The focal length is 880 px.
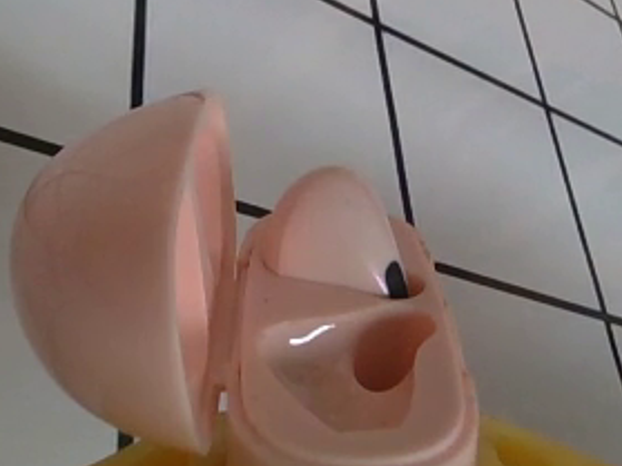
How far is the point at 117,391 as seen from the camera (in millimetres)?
67

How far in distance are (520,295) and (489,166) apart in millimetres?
53

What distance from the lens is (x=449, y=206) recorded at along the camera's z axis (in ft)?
1.007

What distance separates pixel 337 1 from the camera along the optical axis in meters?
0.320

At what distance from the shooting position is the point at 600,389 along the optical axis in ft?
1.039

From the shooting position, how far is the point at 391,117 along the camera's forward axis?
0.309 meters

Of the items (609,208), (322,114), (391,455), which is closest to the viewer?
(391,455)

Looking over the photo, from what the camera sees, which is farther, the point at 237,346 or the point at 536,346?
the point at 536,346

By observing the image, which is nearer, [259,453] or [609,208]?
[259,453]

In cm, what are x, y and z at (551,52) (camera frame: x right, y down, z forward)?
(11.5, -8.6, 41.5)

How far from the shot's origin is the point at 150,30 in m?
0.253

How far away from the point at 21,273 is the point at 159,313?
13 mm

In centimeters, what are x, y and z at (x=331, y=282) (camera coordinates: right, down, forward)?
(0.2, 0.5, 8.5)

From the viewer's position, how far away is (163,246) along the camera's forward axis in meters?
0.064

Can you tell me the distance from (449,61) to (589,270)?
9.9cm

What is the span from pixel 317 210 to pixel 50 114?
15.0 centimetres

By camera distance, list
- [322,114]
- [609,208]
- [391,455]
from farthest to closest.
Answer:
[609,208] > [322,114] > [391,455]

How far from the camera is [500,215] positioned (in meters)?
0.324

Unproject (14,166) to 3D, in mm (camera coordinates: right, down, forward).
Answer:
(-69, -16, 205)

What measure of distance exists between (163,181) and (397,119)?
249 mm

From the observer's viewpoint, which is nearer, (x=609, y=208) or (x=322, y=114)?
(x=322, y=114)

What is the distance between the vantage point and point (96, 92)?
23.0 cm
